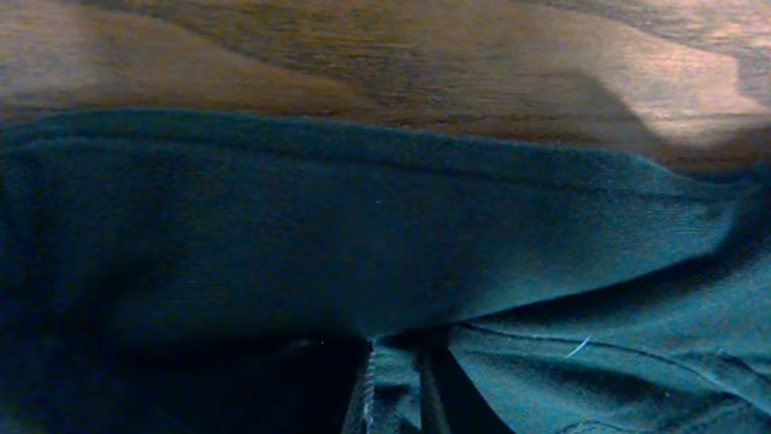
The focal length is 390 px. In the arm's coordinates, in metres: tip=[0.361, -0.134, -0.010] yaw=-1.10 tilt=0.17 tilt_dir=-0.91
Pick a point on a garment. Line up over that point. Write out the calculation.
Garment: pixel (280, 275)
Going straight down, the gripper lands at: (383, 351)
Gap right in the image ≈ -0.023 m
Gap up in the image ≈ 0.024 m
Image right, in the arm's axes = (cos(yaw), sin(yaw)) = (cos(-1.10), sin(-1.10)) = (0.454, -0.891)
Image up, in the arm's axes = (-sin(yaw), cos(yaw)) = (0.891, 0.454)
Move = gap right × image right + gap up × image up = -0.023 × (0.454, -0.891) + 0.024 × (0.891, 0.454) = (0.011, 0.031) m
Goal = tip + move = (0.361, -0.134) + (0.011, 0.031) = (0.372, -0.103) m
Distance to move = √(0.011² + 0.031²) = 0.033 m
Lined up before the move (within 0.02 m)? 0.033 ≥ 0.02, so no
